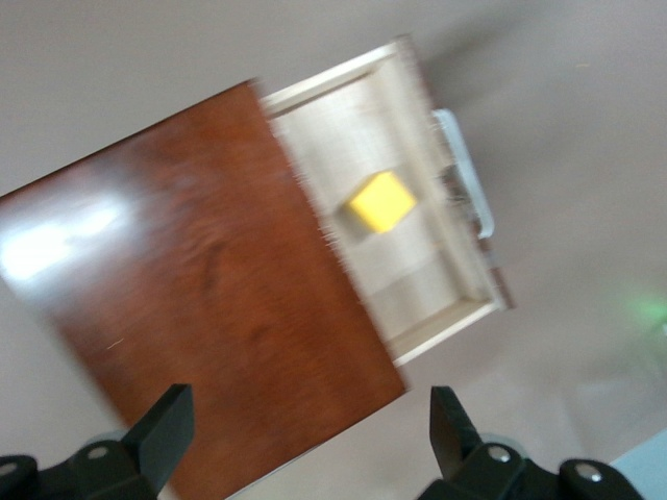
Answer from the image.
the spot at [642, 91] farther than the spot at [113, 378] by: 31.2 cm
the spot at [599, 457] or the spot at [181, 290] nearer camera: the spot at [181, 290]
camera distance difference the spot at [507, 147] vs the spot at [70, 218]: 30.3 cm
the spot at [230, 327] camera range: 37.4 cm
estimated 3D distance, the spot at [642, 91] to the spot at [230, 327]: 76.2 cm
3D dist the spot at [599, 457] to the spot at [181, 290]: 83.7 cm
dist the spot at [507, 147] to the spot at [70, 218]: 59.6 cm
